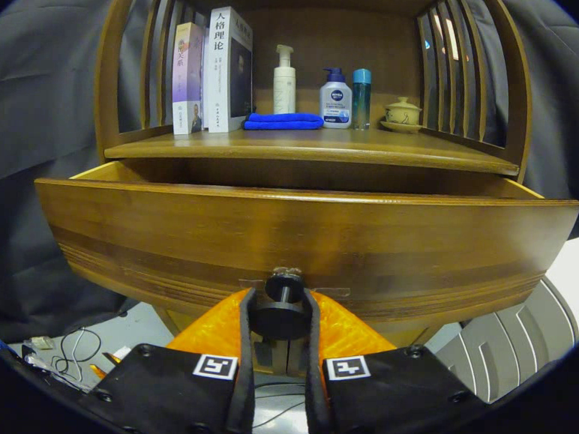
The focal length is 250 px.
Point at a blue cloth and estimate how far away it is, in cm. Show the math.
Pixel: (289, 121)
Endpoints: (245, 121), (322, 121)
Size in the image = 322 − 245 = 77 px
True size ≈ 13.1 cm
Distance = focal length × true size / size in the image = 250 × 13.1 / 77 = 42.5 cm
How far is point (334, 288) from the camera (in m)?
0.159
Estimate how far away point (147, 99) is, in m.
0.334
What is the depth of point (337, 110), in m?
0.418
